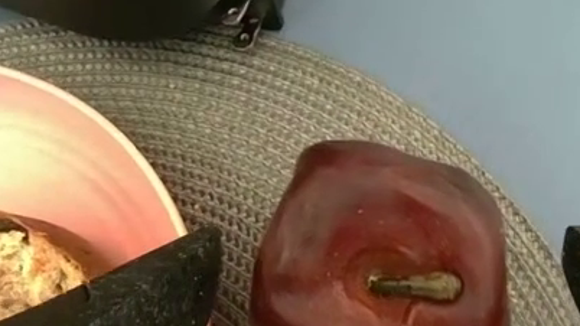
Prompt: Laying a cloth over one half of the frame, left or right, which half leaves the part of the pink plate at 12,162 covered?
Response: left

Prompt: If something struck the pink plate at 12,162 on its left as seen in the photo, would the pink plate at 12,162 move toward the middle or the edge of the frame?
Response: the middle

